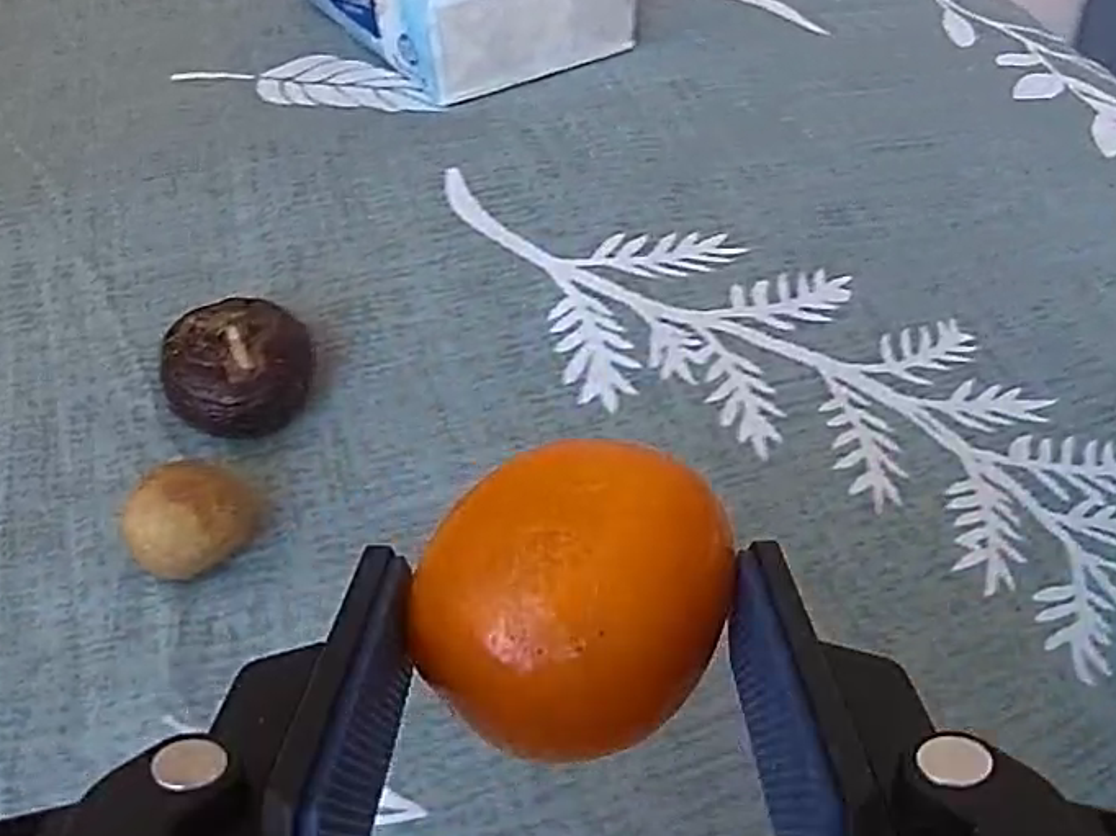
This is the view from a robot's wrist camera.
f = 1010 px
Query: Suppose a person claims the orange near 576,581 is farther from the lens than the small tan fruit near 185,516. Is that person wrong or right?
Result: wrong
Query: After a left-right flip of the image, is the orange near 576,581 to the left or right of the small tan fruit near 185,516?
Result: left
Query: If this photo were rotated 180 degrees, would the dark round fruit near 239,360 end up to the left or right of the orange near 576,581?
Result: right
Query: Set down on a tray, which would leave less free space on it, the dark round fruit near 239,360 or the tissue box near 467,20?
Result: the tissue box
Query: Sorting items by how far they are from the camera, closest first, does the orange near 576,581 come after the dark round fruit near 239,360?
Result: no
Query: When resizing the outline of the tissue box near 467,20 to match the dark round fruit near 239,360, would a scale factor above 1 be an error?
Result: yes
